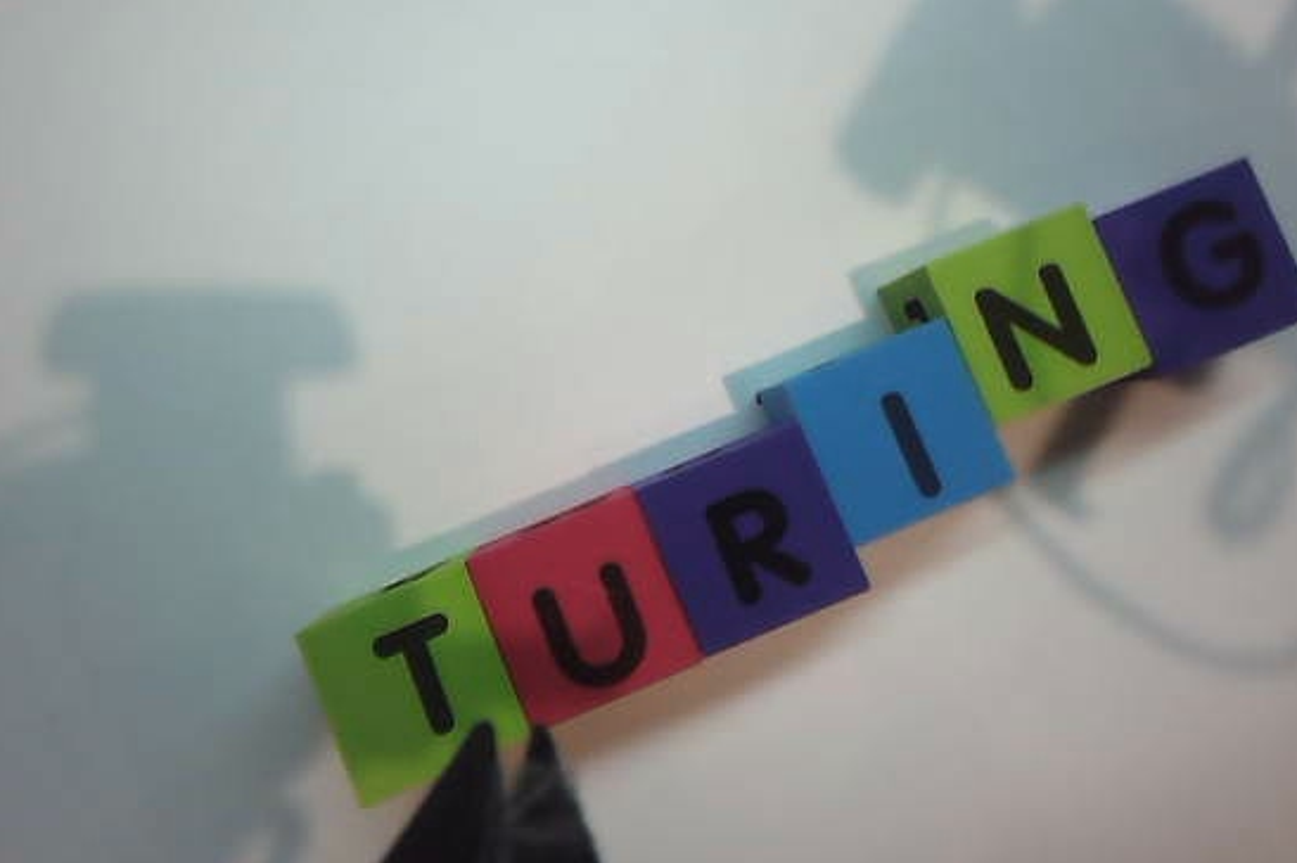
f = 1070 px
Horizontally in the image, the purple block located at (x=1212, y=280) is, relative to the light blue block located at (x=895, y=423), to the right.
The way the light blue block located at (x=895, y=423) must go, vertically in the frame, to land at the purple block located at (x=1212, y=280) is up.
